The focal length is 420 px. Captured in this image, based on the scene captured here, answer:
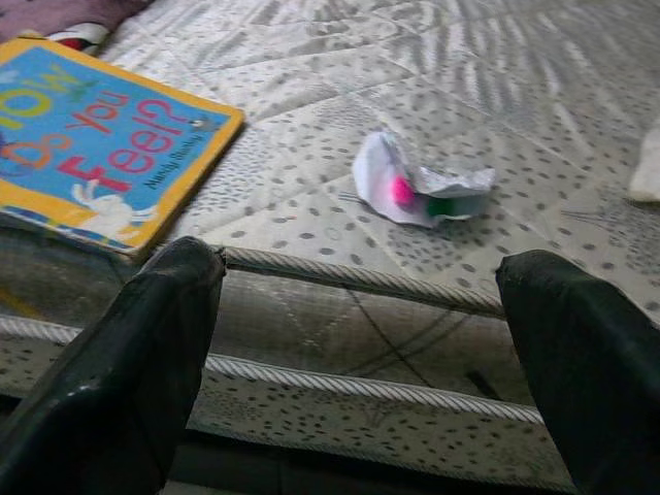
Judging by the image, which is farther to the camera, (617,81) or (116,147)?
(617,81)

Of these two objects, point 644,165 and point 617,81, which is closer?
point 644,165

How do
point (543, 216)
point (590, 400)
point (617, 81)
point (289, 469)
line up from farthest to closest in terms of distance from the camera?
1. point (617, 81)
2. point (289, 469)
3. point (543, 216)
4. point (590, 400)

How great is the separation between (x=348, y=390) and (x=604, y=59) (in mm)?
535

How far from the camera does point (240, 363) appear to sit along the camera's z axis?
265 millimetres

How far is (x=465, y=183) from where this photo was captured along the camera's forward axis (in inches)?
9.96

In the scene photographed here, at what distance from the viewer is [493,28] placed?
0.563 metres

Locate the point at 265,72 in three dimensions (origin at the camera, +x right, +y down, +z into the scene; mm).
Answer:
(-62, -171, 412)

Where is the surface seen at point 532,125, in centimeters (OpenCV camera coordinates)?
(18.7, -11.1, 38.2)

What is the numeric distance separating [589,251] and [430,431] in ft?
0.533

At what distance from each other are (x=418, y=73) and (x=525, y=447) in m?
0.356

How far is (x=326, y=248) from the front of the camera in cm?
25.8

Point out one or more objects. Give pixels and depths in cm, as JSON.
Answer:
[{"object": "wrapper", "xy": [418, 186], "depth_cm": 26.4}, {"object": "book", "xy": [98, 144], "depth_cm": 28.0}]

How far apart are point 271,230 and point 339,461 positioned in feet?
0.759

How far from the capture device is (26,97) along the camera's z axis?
0.961 feet

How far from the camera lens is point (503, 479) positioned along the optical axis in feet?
1.115

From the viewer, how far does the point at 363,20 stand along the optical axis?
21.38 inches

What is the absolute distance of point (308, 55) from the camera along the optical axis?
450 millimetres
